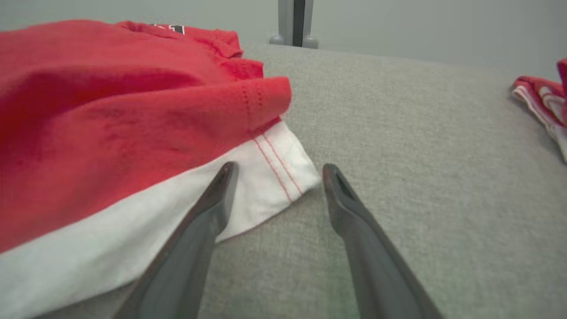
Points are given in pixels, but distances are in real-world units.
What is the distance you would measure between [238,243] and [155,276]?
0.134 ft

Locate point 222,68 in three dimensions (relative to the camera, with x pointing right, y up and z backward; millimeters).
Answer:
(-41, 74, -147)

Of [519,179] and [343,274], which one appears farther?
[519,179]

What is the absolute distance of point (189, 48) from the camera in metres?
0.14

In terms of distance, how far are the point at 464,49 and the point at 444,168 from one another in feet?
1.91

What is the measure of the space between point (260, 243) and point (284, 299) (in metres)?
0.02

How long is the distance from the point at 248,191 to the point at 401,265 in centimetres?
7.2

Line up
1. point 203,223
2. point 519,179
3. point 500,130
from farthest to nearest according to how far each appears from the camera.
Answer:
1. point 500,130
2. point 519,179
3. point 203,223

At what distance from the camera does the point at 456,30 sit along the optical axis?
1.530ft

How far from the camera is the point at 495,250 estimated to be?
0.09 meters

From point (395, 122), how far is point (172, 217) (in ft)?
0.49

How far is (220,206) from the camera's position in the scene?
8.3 centimetres

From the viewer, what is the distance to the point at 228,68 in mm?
151

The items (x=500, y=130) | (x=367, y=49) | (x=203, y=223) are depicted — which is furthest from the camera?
(x=367, y=49)

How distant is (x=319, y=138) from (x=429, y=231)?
77mm

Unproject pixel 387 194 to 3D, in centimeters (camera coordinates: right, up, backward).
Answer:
(5.4, -1.0, -11.1)

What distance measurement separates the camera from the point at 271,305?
8.1 centimetres

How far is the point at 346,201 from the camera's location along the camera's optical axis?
8.4 cm

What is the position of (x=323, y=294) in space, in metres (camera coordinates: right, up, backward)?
(0.016, -0.047, -0.083)

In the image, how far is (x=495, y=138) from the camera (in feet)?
0.46

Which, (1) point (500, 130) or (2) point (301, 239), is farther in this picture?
(1) point (500, 130)

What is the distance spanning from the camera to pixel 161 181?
103 millimetres

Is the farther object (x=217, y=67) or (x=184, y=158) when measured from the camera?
(x=217, y=67)
